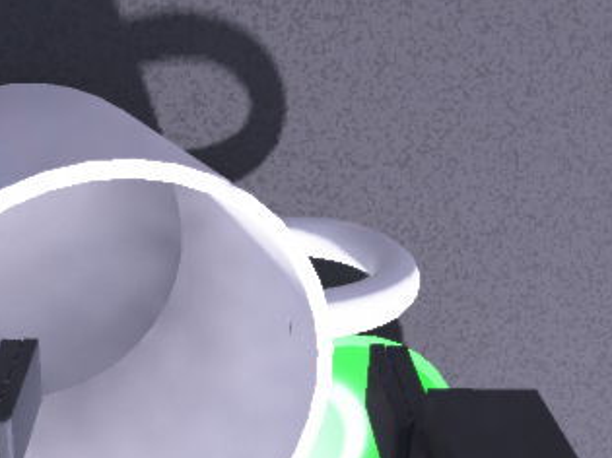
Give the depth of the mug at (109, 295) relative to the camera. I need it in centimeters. roughly 23.0 cm
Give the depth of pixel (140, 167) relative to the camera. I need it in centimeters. roughly 14.2 cm
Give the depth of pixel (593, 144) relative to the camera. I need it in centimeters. roughly 29.4 cm
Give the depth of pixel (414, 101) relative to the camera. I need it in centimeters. roughly 25.9 cm
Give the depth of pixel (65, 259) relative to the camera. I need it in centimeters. roughly 22.2 cm
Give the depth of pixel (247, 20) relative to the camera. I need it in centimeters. roughly 22.9 cm
